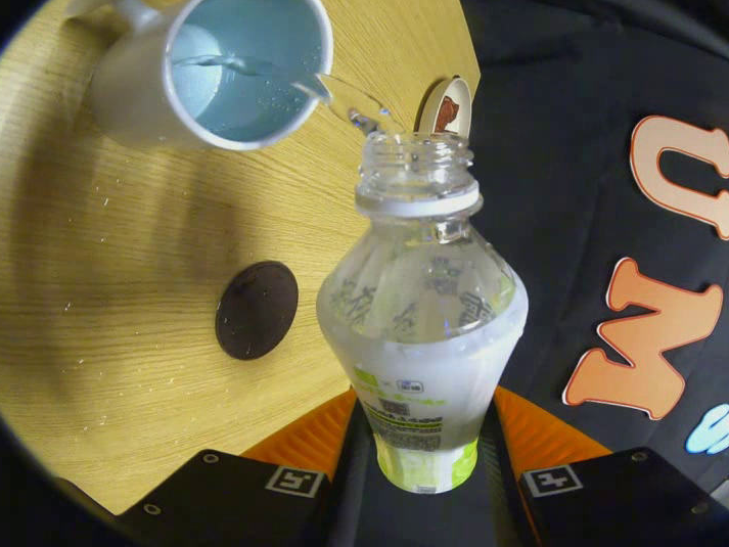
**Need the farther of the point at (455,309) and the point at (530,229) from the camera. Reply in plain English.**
Between the point at (455,309) and the point at (530,229), the object deeper in the scene is the point at (530,229).

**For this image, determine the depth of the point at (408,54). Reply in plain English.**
The distance between the camera and the point at (408,54) comes out to 31.5 cm.

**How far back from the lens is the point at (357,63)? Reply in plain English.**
The distance between the lens and the point at (357,63) is 26.0 cm.

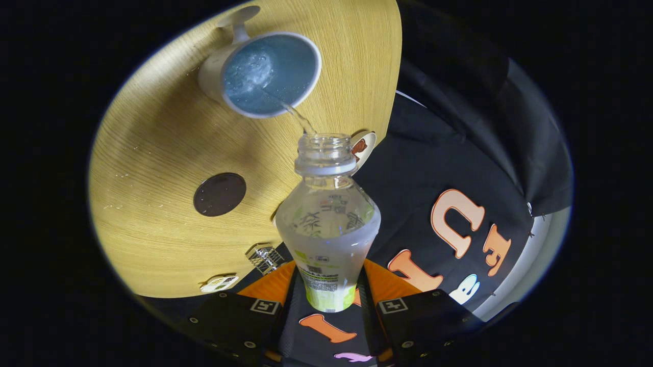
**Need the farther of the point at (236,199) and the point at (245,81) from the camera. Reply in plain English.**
Between the point at (236,199) and the point at (245,81), the object deeper in the scene is the point at (236,199).

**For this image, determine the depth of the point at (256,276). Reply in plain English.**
The distance between the camera and the point at (256,276) comes out to 59.1 cm.

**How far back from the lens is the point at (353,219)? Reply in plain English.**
The distance between the lens and the point at (353,219) is 8.1 cm.

